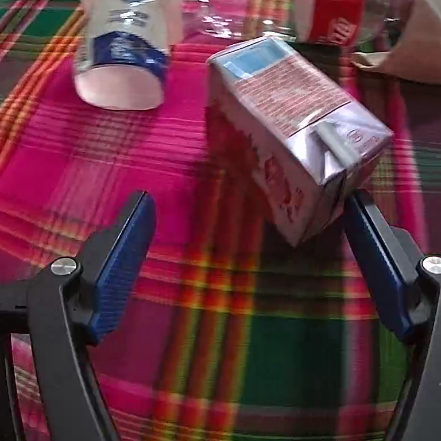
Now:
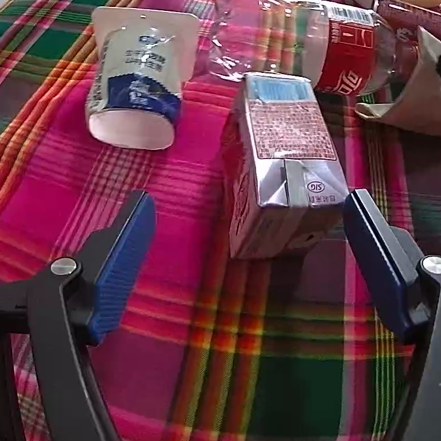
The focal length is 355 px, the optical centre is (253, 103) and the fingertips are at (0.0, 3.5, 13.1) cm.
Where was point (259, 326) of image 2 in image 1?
[251, 283]
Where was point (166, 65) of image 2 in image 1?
[150, 22]
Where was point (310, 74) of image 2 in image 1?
[301, 28]
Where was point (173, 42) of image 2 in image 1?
[157, 0]
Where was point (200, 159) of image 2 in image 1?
[190, 115]
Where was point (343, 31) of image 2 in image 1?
out of view
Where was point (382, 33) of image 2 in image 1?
out of view
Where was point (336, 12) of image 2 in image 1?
out of view
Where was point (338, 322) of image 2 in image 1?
[336, 278]
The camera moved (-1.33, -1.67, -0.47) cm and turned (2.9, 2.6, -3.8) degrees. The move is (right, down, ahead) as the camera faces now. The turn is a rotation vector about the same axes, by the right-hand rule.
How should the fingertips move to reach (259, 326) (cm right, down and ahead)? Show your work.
Match in image 1: (251, 283)
Lens distortion: large, but it mostly cancels out here
With the camera's turn undone = (251, 283) rotated by (-2.9, -2.6, 3.8) degrees = (222, 306)
Parallax in x = 222 − 259 = -37 px
Pixels from centre = 222 − 253 = -31 px
Depth = (focal length × move right − pixels from centre × move ahead) / parallax = (355 × (-1.33) − (-31) × (-0.47)) / (-37) = (-472.15 − 14.57) / (-37) = -486.72 / (-37) = 13.2 cm
Right of the camera ≈ 0.3 cm
Down from the camera ≈ 9.7 cm
Offset = (right, down, depth) − fingertips = (0.3, 9.7, 13.2) − (0.0, 3.5, 13.1) = (0.3, 6.2, 0.1) cm
If I closed now, would that point be between the fingertips? no
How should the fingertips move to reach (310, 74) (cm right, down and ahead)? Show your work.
Match in image 1: (301, 28)
Lens distortion: too large to triangulate
Depth ≈ 21.1 cm
Right of the camera = (x − centre x) × depth / focal length = (310 − 253) × 21.1 / 355 = 3.4 cm
Down from the camera = (y − centre y) × depth / focal length = (74 − 103) × 21.1 / 355 = -1.7 cm
Offset = (right, down, depth) − fingertips = (3.4, -1.7, 21.1) − (0.0, 3.5, 13.1) = (3.4, -5.2, 8.0) cm
If I closed now, would that point be between the fingertips? no
